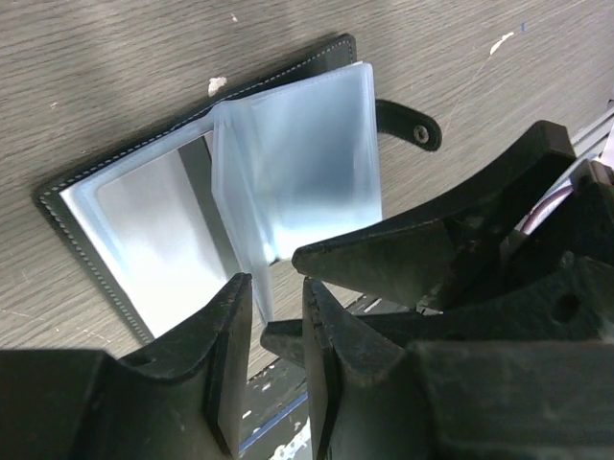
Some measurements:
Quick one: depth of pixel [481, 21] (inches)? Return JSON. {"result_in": 10.9}
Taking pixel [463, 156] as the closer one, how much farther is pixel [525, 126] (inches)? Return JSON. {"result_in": 2.1}
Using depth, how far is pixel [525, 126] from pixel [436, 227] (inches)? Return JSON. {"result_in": 11.3}
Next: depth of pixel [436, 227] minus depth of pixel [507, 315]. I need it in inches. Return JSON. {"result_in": 2.0}
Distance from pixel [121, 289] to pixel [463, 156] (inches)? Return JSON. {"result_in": 10.8}
